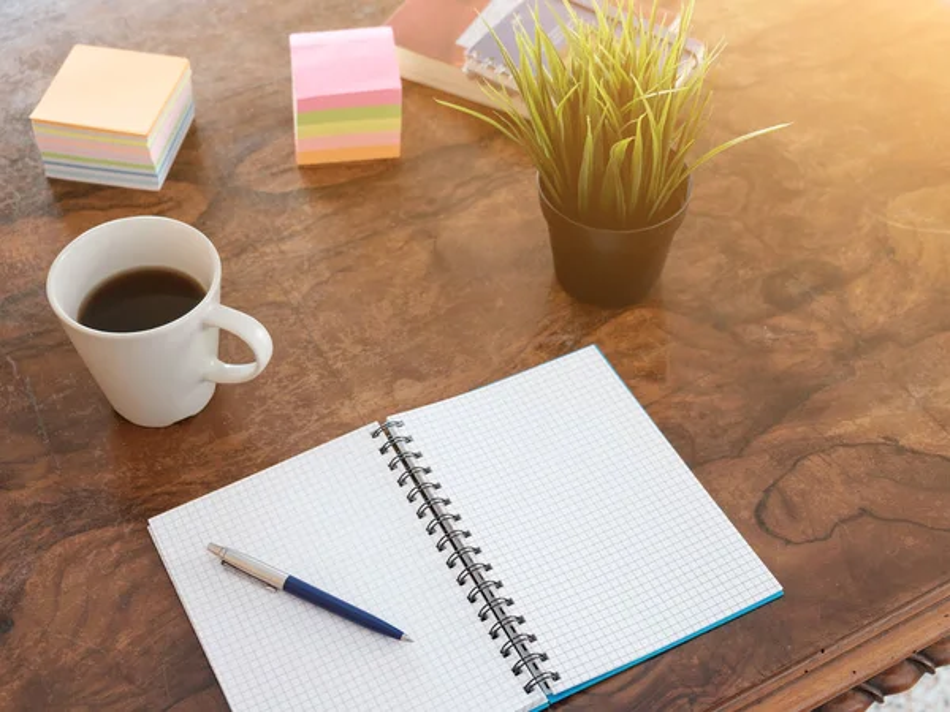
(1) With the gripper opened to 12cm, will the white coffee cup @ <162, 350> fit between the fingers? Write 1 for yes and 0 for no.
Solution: 1
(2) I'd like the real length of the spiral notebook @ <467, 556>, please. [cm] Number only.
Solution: 30.2
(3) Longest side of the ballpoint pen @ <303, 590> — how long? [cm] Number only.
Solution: 12.0
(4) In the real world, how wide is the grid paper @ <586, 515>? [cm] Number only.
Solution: 12.5
